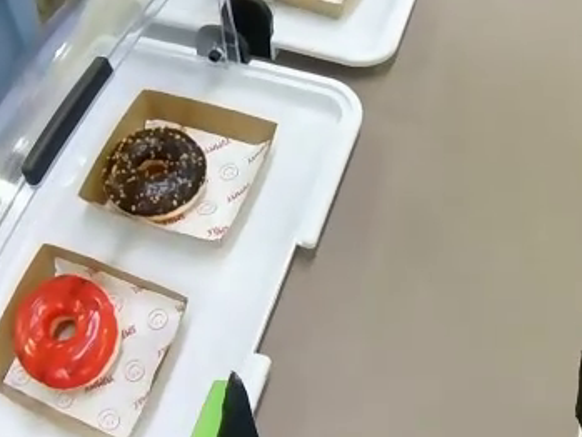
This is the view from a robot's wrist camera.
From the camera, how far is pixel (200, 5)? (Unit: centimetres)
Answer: 53.2
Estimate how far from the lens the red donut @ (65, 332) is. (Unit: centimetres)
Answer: 46.5
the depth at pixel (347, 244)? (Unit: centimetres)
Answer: 51.9
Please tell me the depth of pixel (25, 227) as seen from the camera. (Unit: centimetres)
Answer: 52.7
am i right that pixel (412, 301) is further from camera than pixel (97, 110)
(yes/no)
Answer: No
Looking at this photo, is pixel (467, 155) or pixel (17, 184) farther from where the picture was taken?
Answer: pixel (467, 155)
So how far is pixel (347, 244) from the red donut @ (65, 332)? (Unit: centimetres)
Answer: 24.9
